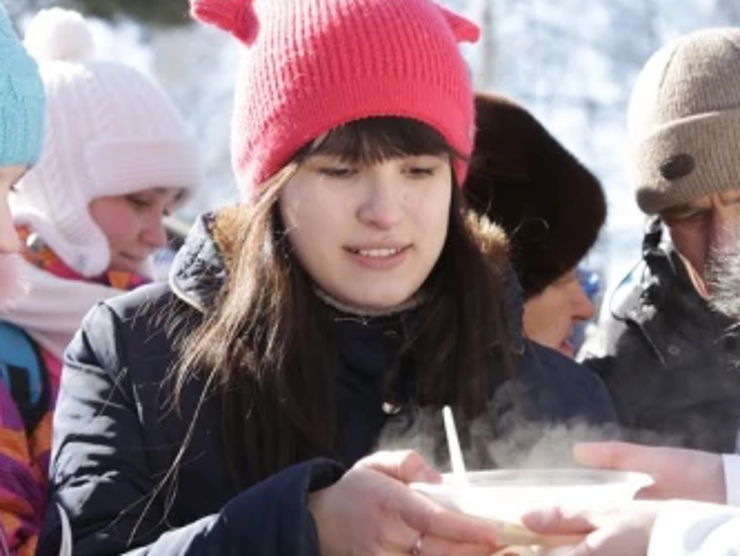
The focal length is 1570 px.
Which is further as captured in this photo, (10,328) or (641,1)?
(641,1)

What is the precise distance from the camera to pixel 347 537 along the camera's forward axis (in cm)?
234

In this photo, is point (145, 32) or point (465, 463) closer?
point (465, 463)

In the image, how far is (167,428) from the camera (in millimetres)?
2686

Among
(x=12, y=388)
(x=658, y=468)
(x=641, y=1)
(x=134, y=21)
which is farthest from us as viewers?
(x=641, y=1)

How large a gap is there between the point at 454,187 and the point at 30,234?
182 centimetres

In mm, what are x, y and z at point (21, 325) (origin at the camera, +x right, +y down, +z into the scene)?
(-884, 121, 4004)

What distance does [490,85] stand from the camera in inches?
813

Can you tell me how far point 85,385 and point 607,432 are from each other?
960 millimetres

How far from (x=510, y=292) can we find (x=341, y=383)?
433 mm

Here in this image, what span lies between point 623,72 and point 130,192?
60.0ft

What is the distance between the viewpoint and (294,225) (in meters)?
2.88

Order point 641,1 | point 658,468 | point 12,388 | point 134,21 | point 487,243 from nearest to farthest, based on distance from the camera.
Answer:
point 658,468 → point 487,243 → point 12,388 → point 134,21 → point 641,1

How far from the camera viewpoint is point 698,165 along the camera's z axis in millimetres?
3972

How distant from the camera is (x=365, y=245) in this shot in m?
2.85

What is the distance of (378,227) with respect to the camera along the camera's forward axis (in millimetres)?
2830

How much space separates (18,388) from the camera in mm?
3766

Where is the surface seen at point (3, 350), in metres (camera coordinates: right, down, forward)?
(-0.89, 0.18, 3.86)

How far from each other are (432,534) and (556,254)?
2.10 meters

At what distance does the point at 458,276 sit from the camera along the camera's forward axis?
3011 millimetres

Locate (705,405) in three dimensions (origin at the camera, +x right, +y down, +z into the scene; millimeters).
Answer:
(804, 306, 3756)

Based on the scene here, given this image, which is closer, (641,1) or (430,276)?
(430,276)

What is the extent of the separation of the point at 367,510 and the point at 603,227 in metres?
2.22
